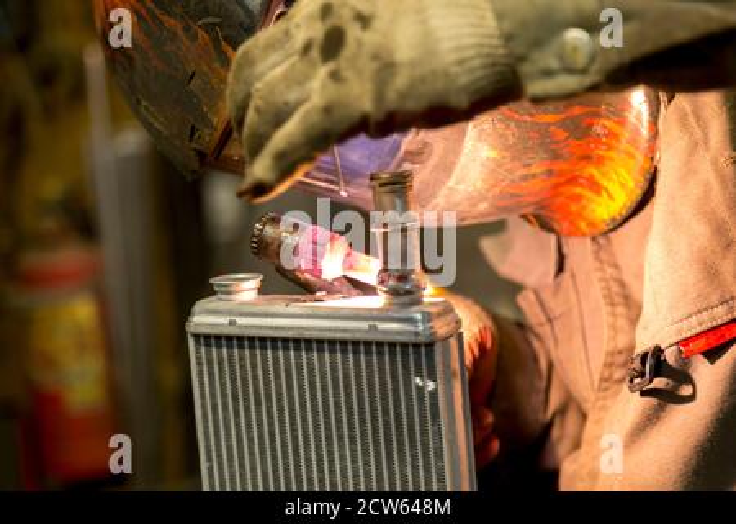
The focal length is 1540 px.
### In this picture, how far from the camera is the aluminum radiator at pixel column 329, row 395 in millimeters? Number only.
904

